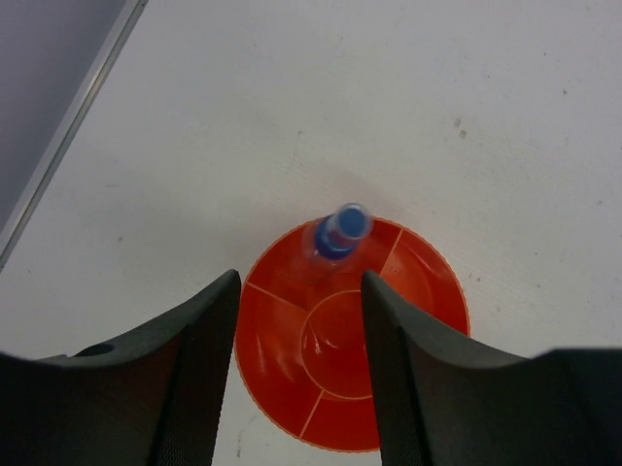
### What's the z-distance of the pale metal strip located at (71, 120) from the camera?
It's roughly 345 millimetres from the lens.

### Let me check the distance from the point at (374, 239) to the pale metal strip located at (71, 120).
The distance is about 303 millimetres.

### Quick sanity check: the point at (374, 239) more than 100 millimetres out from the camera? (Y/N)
Y

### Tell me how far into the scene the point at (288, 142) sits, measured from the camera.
Roughly 337 millimetres from the viewpoint.

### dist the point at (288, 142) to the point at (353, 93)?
~73 millimetres

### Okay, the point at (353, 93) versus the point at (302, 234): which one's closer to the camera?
The point at (302, 234), I think.

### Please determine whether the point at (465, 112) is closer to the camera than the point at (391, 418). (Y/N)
N

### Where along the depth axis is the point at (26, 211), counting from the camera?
Looks like 342 millimetres.

